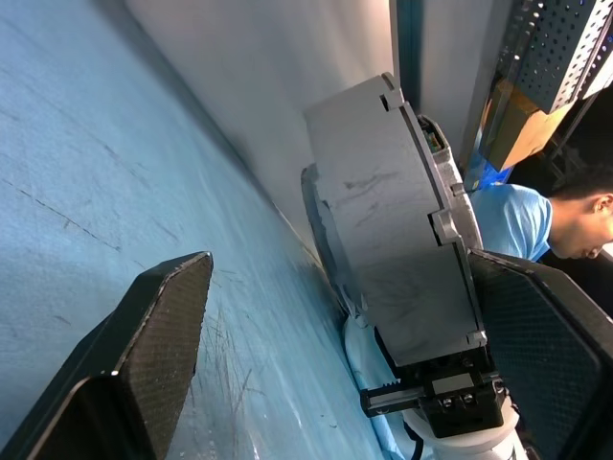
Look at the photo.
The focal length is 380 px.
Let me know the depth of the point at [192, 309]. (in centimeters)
It's roughly 9.2 centimeters from the lens.
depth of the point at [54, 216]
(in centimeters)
Somewhere near 16.7 centimeters.
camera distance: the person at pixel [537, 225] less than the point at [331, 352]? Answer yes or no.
no
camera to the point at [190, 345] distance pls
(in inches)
Looks like 3.5 inches.
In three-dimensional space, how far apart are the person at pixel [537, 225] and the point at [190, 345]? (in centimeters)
I'd say 103.2 centimeters.
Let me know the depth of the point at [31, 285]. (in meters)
0.135 meters.
